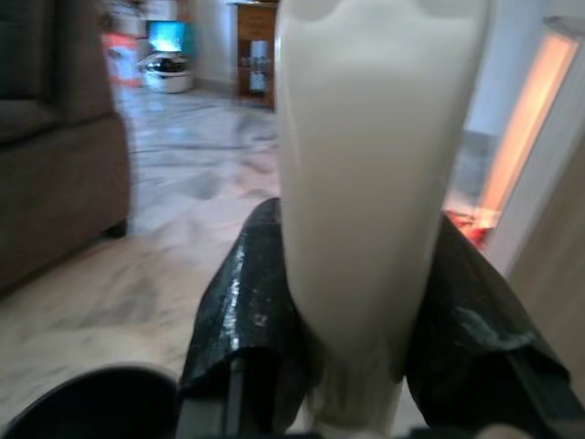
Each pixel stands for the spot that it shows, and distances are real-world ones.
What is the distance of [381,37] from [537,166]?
0.992 metres

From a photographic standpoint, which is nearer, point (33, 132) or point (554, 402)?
point (554, 402)

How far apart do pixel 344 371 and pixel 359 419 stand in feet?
0.048

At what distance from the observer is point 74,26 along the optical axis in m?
0.898

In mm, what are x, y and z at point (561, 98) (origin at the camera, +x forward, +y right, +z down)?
(896, 653, -285)

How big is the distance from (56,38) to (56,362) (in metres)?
0.777

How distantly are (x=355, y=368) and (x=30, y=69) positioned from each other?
108.0cm

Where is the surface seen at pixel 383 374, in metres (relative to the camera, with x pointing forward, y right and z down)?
(0.068, 0.017, 0.029)

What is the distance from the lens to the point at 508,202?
1.009m

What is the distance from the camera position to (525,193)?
90.1cm

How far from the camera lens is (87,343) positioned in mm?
940

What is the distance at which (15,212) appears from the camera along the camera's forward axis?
0.887m

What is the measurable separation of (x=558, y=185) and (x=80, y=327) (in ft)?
3.750

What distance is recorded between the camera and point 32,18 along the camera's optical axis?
0.840 m

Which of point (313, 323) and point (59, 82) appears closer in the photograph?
point (313, 323)

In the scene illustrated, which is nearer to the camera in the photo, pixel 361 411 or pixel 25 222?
pixel 361 411

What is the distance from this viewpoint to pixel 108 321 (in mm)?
1002

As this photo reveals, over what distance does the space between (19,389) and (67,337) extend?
0.463 feet

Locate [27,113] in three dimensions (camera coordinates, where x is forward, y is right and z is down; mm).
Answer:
(864, -619, -238)

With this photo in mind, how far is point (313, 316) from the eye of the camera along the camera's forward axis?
62mm

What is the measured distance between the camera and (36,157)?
89.1 cm
